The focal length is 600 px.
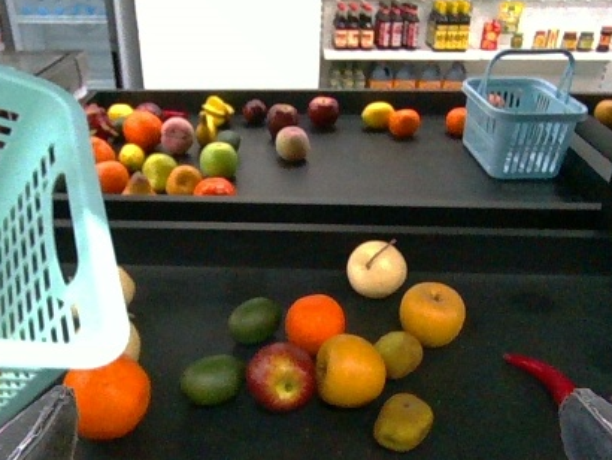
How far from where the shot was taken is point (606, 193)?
1.02 metres

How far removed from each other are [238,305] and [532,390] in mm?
424

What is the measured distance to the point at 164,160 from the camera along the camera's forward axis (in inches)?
51.26

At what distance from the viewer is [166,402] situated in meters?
0.70

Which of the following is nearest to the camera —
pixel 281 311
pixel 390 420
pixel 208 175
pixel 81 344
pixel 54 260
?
pixel 81 344

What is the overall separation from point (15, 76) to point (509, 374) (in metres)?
0.66

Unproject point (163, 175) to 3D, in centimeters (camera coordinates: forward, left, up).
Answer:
(128.3, 30.9, 11.7)

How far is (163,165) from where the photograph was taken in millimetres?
1291

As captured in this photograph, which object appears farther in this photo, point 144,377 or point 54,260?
point 144,377

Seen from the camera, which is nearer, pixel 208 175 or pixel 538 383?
pixel 538 383

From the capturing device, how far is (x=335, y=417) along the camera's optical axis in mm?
689

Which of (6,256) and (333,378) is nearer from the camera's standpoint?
(6,256)

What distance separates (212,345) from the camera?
80.8 cm

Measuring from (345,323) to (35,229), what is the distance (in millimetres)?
439

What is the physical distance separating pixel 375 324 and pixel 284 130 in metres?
0.75

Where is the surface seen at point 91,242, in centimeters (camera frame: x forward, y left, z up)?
(42.1, 15.5, -0.9)

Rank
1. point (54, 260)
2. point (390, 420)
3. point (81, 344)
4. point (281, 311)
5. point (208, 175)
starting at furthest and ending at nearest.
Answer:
point (208, 175), point (281, 311), point (390, 420), point (54, 260), point (81, 344)

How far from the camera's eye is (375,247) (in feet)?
3.03

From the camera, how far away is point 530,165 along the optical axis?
1382 millimetres

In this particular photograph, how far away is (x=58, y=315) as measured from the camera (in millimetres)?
455

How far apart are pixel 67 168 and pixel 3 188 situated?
5.72 inches

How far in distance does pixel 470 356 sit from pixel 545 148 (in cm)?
72.8

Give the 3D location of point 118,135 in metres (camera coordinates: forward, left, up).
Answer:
(1.554, 0.493, 0.248)
